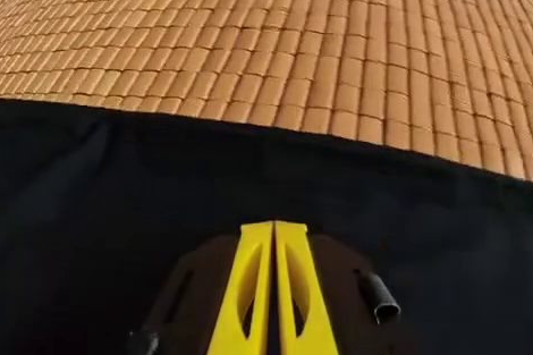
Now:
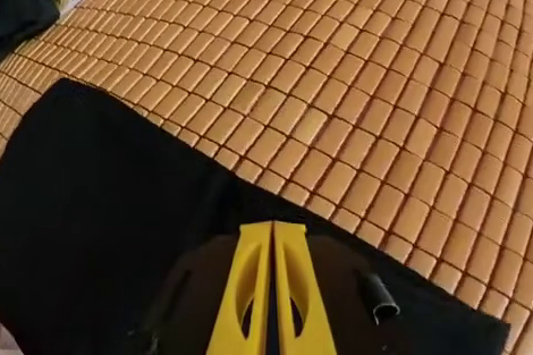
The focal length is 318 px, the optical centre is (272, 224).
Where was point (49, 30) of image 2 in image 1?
out of view
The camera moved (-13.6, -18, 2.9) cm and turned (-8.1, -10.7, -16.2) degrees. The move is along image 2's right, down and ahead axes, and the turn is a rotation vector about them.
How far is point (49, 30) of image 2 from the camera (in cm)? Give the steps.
Match in image 1: out of view, so can't triangulate
Depth by eye ≈ 47.5 cm
